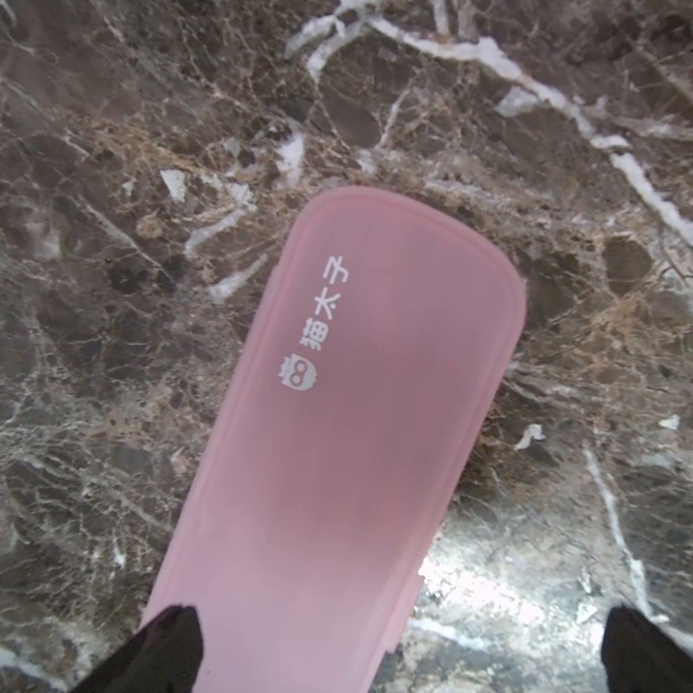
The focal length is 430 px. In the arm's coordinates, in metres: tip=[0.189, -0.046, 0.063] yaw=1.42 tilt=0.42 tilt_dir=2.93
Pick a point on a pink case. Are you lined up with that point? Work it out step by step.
Pink case: pixel (350, 469)
Where the gripper would land: (396, 557)
Gap right in the picture ~ -0.013 m
Gap up in the picture ~ 0.025 m
Picture right, in the arm's axes = (cos(yaw), sin(yaw)) = (cos(1.42), sin(1.42)) = (0.150, 0.989)
Picture up, in the arm's axes = (-sin(yaw), cos(yaw)) = (-0.989, 0.150)
Move = gap right * picture right + gap up * picture up = -0.013 * (0.150, 0.989) + 0.025 * (-0.989, 0.150) = (-0.027, -0.009) m
New position = tip + move = (0.189, -0.046) + (-0.027, -0.009) = (0.162, -0.055) m
Length of the move = sqrt((-0.027)**2 + (-0.009)**2) = 0.028 m
Lined up (within 0.02 m)? 0.028 >= 0.02, so no
